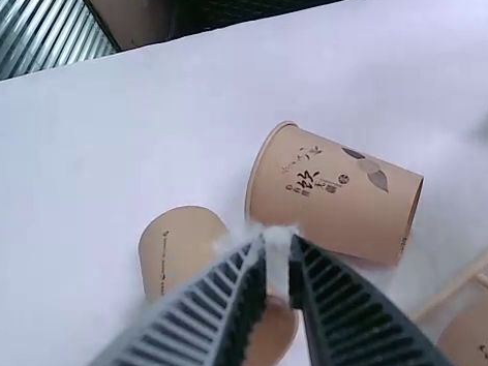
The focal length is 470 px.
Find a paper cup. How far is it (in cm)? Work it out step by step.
Position in the image: (352, 202)
Opposite edges: (255, 164), (410, 225)
Size in the image = √((410 - 255)² + (225 - 164)²) = 167 px
Physical size ≈ 8.7 cm
Distance from the camera = focal length · physical size / size in the image = 470 · 8.7 / 167 = 24.5 cm
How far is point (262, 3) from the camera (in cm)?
79.5
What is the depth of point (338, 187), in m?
0.246
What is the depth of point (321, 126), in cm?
36.2
